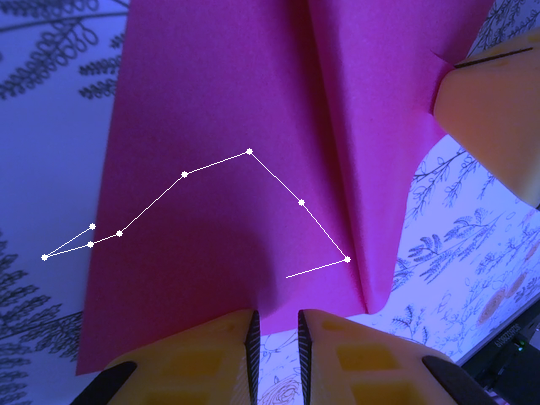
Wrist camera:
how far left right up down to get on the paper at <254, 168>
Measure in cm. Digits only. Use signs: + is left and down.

(+0.6, -4.6)

